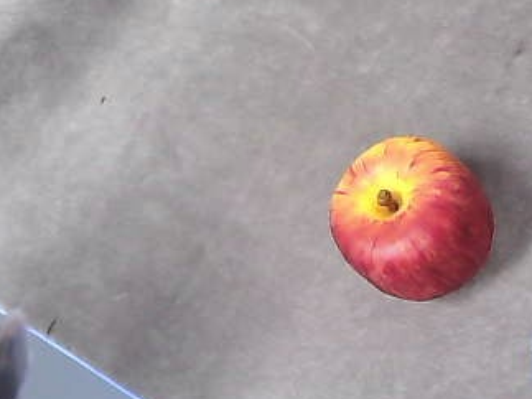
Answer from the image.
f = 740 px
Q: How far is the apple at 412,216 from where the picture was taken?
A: 32 cm.
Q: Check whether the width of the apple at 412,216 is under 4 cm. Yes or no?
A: No.
